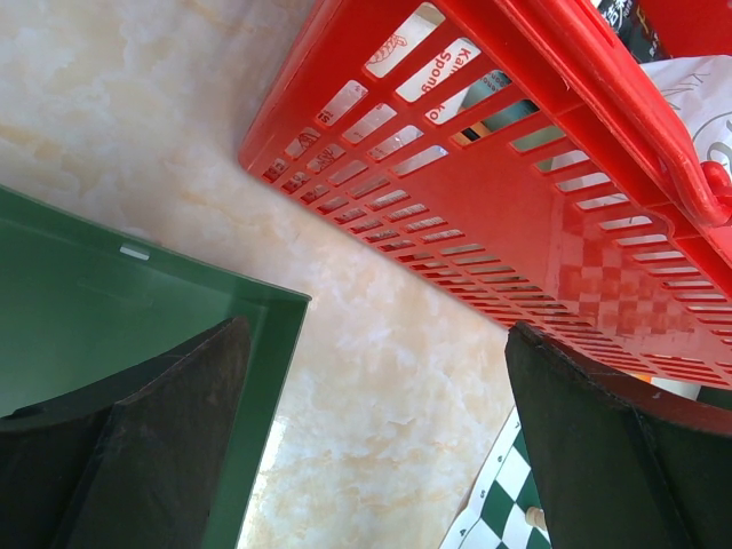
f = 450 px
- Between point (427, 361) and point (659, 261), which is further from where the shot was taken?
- point (427, 361)
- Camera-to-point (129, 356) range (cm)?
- roughly 25.7 centimeters
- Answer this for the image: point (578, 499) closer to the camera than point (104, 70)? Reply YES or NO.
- YES
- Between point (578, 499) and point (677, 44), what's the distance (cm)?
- roughly 42.1 centimeters
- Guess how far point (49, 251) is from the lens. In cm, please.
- roughly 24.2 centimeters
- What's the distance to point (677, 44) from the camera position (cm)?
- roughly 36.8 centimeters
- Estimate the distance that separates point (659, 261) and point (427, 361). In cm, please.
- roughly 20.9 centimeters
